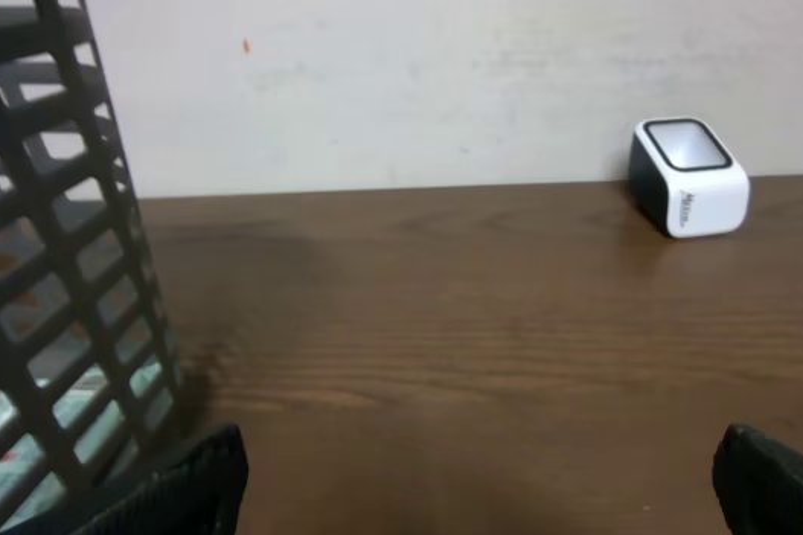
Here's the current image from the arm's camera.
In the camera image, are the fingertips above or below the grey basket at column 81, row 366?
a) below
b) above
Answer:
a)
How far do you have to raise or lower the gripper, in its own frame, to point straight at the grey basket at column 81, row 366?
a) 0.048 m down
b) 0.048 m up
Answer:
a)
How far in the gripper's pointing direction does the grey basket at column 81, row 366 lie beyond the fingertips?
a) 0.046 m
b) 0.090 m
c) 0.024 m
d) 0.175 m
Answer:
b)
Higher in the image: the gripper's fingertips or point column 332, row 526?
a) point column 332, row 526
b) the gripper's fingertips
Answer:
b)
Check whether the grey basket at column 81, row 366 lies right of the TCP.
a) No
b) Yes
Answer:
a)
